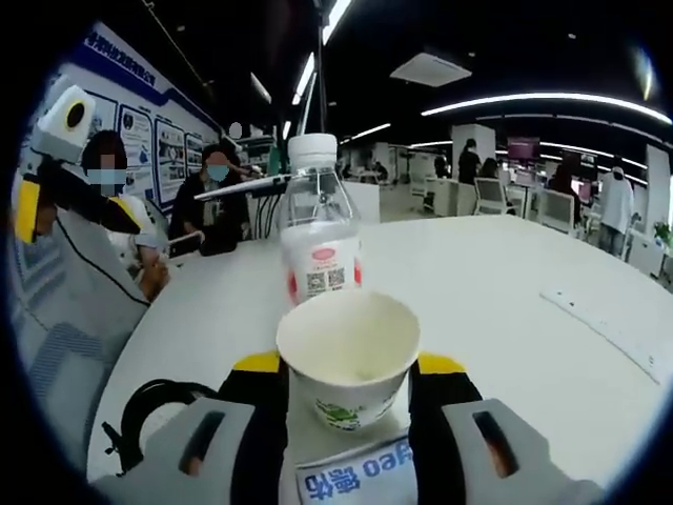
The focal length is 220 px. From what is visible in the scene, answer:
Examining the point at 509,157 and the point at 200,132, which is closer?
the point at 509,157

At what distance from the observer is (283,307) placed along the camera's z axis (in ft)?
0.846

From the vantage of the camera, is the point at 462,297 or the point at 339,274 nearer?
the point at 339,274

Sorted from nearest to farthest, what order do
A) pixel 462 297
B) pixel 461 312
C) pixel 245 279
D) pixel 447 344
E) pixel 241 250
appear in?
pixel 447 344 → pixel 461 312 → pixel 462 297 → pixel 245 279 → pixel 241 250

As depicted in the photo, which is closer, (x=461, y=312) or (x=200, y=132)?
(x=461, y=312)

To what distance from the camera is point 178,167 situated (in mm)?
2376

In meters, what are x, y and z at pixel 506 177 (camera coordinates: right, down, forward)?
(2.418, -1.188, 2.558)

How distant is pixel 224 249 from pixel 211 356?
0.330 metres

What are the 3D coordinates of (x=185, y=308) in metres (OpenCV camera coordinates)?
(-0.225, 0.074, 0.247)

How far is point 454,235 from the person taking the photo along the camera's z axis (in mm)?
509

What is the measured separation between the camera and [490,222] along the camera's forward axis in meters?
0.640

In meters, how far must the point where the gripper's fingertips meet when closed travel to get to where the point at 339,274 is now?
0.048

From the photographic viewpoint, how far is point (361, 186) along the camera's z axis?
194.6cm

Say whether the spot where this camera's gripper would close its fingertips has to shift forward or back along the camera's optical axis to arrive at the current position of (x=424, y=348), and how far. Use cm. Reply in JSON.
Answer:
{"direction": "forward", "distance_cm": 5.7}

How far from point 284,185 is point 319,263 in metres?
0.373

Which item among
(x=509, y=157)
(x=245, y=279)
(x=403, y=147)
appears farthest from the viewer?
(x=403, y=147)

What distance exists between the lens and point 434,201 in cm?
387.1

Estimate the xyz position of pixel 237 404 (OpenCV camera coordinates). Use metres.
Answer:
(-0.035, 0.048, 0.053)

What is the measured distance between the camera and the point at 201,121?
2.863 meters

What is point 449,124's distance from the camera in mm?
4590

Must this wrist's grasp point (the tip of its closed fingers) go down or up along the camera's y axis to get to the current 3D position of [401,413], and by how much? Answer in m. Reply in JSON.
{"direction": "down", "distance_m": 0.056}

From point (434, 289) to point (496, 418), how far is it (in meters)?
0.247

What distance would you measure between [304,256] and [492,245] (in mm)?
464

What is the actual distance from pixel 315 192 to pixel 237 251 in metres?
0.397

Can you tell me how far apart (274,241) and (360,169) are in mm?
5293

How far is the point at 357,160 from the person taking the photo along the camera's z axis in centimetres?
524.6

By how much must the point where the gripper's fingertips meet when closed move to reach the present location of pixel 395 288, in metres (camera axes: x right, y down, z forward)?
(0.056, -0.011, 0.163)
